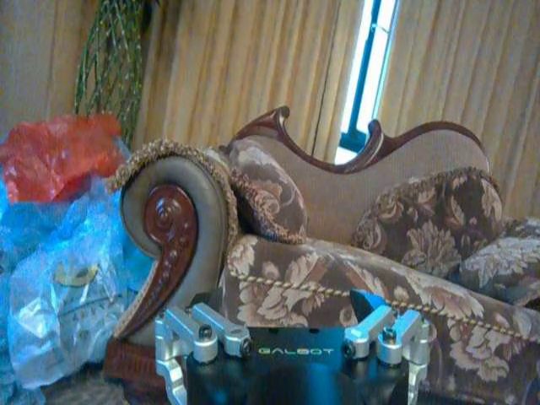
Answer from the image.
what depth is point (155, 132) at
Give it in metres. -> Estimated at 1.949 metres.
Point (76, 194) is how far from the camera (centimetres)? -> About 100.5 centimetres.
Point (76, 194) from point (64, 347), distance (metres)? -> I get 0.460 metres.
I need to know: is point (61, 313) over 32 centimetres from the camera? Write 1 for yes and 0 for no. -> 1
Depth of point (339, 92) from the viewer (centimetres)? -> 212.3 centimetres.
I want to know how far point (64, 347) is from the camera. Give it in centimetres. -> That's 72.1 centimetres.
